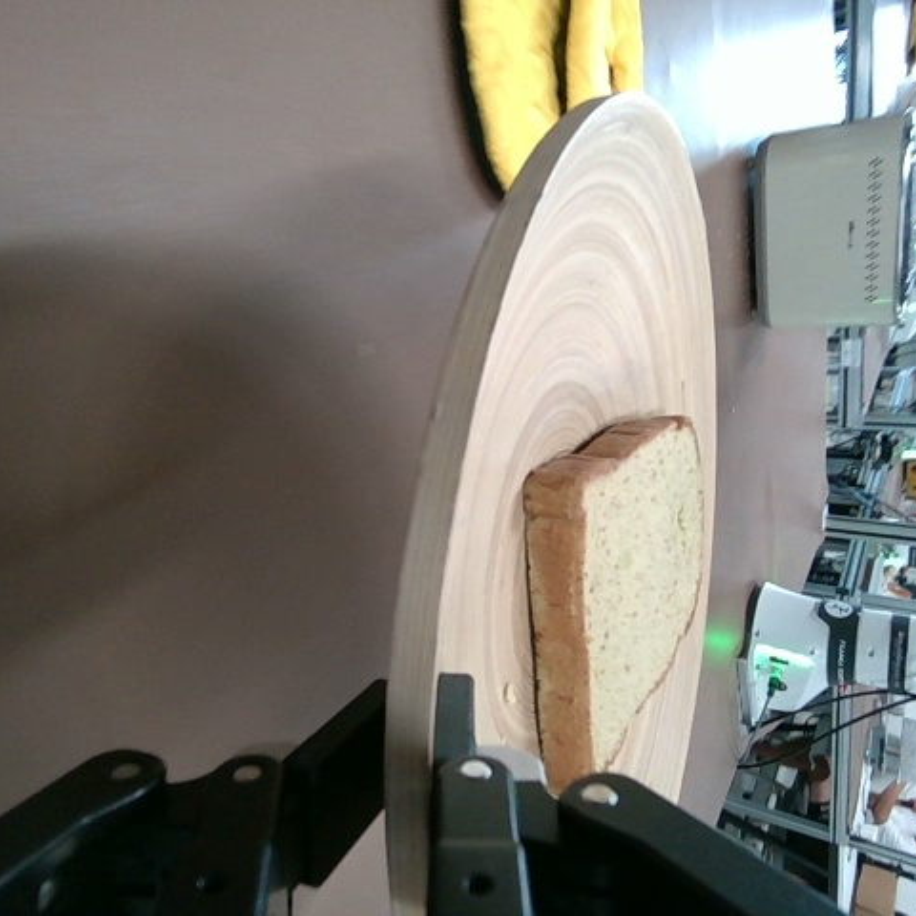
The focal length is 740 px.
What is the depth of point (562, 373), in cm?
23.8
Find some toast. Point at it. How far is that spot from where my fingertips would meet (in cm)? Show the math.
Where the fingertips would meet: pixel (411, 745), depth ≈ 16.4 cm
Toast: pixel (615, 573), depth ≈ 25.0 cm
Ahead = object depth − fingertip depth = 25.0 − 16.4 = 8.6 cm
Right of the fingertips ≈ 6.3 cm
Down from the fingertips ≈ -2.6 cm
Total distance = √(ahead² + right² + down²) = √(8.6² + 6.3² + (-2.6)²) = 11.0 cm
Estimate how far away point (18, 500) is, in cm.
23.3
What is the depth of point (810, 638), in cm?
108.4
